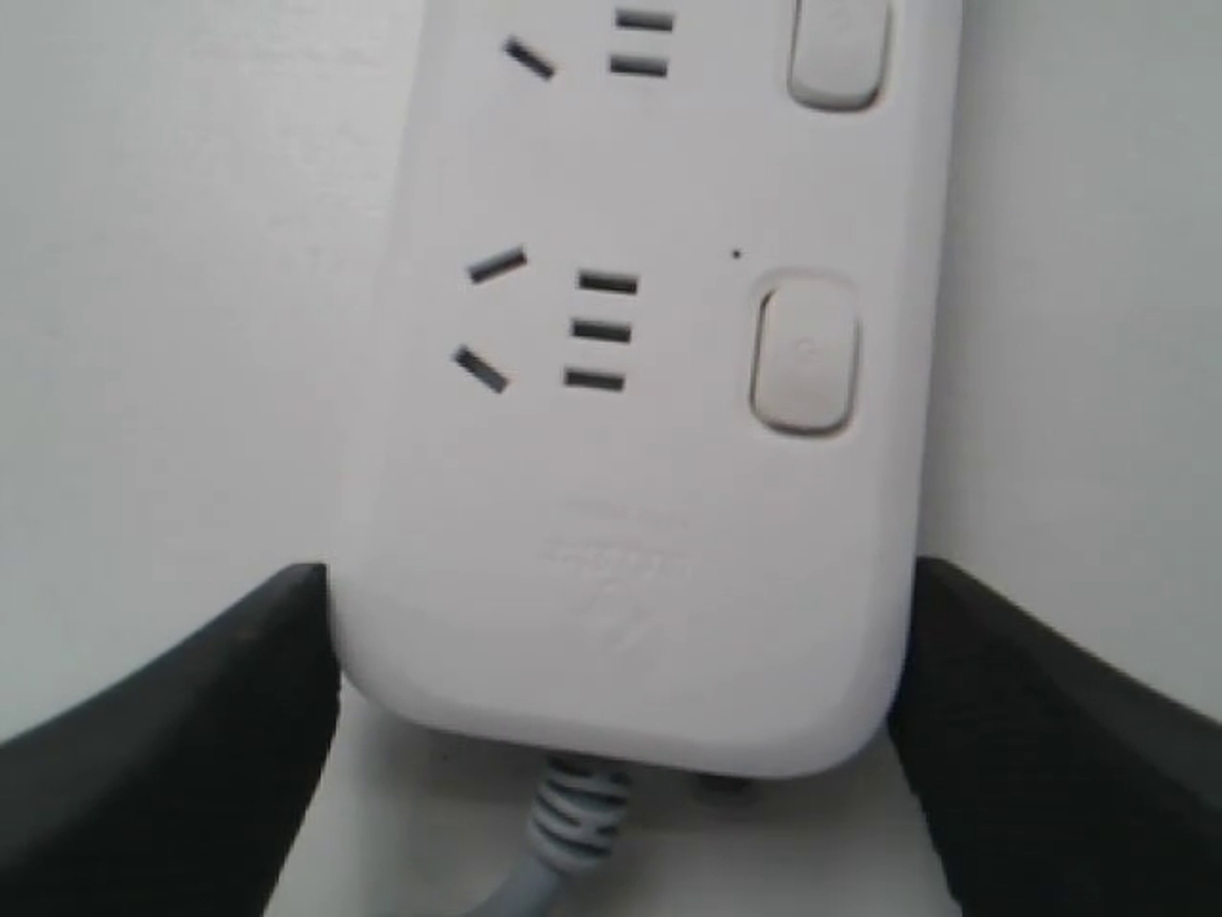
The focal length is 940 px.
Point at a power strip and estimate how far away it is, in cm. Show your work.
Position in the image: (634, 486)
Edge pixels: (369, 346), (925, 395)
Apparent size = sqrt((925 - 369)**2 + (395 - 346)**2) = 558 px
True size ~ 6.8 cm
Depth = focal length * true size / apparent size = 940 * 6.8 / 558 = 11.5 cm
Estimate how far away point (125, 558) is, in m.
0.142
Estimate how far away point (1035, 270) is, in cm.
14.7
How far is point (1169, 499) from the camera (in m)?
0.142
